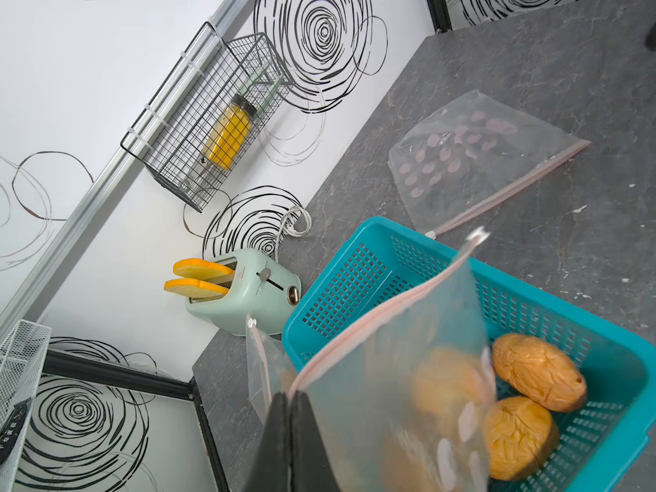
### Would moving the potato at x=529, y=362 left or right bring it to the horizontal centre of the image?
left

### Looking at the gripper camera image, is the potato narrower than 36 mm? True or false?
false

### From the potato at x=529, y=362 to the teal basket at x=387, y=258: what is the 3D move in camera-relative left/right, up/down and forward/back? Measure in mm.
left by 81 mm, then up by 96 mm, then forward by 204 mm

